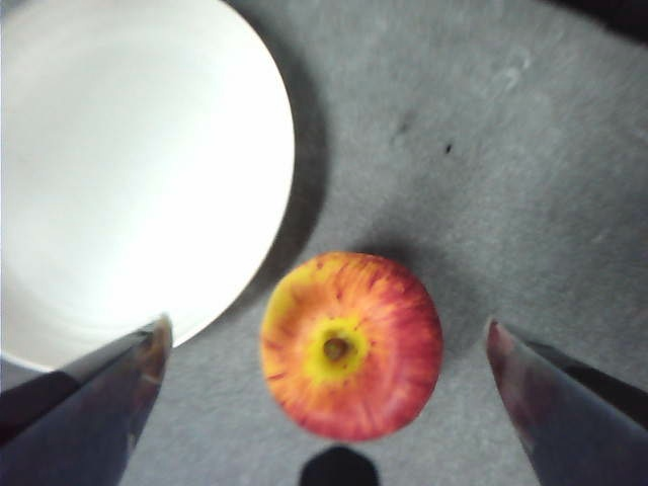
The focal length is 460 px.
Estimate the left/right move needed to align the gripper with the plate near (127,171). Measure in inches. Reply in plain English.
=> Best guess: 4.4 inches left.
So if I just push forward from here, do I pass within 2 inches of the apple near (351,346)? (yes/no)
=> Yes.
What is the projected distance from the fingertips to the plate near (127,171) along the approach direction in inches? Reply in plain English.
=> 5.1 inches.
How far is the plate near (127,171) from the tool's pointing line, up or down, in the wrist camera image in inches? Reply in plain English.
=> It's 0.7 inches up.
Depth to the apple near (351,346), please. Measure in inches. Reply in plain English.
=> Approximately 6.3 inches.
